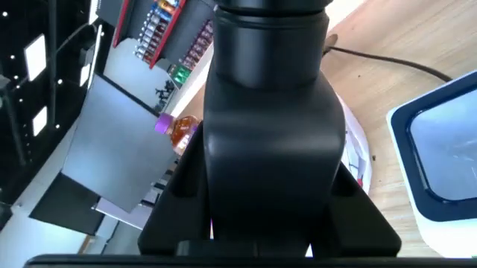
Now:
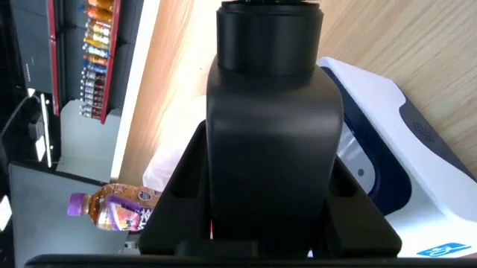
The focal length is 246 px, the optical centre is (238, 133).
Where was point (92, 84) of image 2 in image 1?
[153, 28]
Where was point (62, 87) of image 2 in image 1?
[126, 23]
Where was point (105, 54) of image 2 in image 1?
[174, 3]
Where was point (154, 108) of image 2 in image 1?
hidden
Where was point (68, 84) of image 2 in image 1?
[131, 22]
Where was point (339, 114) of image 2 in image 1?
on the gripper
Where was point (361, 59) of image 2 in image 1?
out of view
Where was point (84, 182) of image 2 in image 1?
[147, 112]
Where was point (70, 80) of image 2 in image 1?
[135, 18]
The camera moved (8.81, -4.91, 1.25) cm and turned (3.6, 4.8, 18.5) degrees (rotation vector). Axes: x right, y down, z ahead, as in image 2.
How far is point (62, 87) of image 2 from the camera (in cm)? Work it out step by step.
Match in image 1: (126, 23)
Lens distortion: small
Without the rotation = (126, 23) rotated by (-3.6, -4.8, -18.5) degrees = (75, 81)
Parallax in x = 75 − 62 = 13 px
Pixels from centre = 75 − 238 = -163 px
Depth = (focal length × move right − pixels from centre × move ahead) / parallax = (246 × 8.81 − (-163) × 1.25) / 13 = (2167.26 − (-203.75)) / 13 = 2371.01 / 13 = 182.4 cm
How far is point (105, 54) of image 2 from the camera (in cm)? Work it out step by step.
Match in image 1: (174, 3)
Lens distortion: small
Without the rotation = (174, 3) rotated by (-3.6, -4.8, -18.5) degrees = (118, 48)
Parallax in x = 118 − 105 = 13 px
Pixels from centre = 118 − 238 = -120 px
Depth = (focal length × move right − pixels from centre × move ahead) / parallax = (246 × 8.81 − (-120) × 1.25) / 13 = (2167.26 − (-150)) / 13 = 2317.26 / 13 = 178.3 cm
